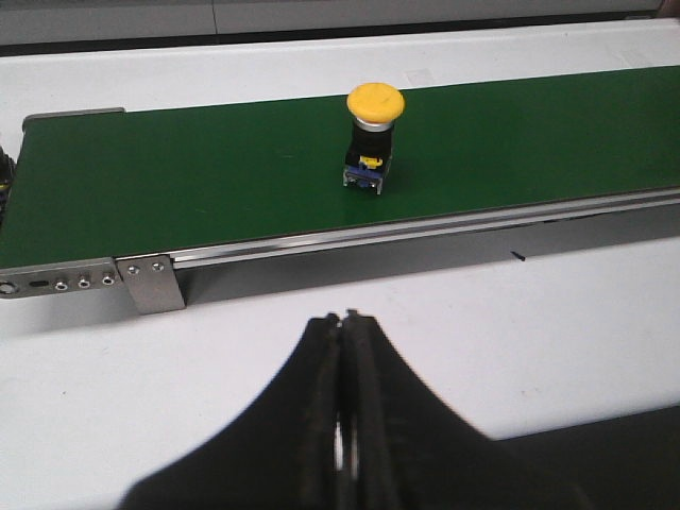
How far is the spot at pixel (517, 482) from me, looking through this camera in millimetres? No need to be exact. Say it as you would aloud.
sixty millimetres
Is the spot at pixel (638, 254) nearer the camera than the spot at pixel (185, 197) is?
no
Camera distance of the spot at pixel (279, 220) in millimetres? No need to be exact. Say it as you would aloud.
three hundred seventy millimetres
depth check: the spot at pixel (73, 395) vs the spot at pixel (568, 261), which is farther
the spot at pixel (568, 261)
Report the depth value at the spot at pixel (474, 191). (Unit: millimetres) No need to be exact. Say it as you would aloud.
three hundred ninety-five millimetres
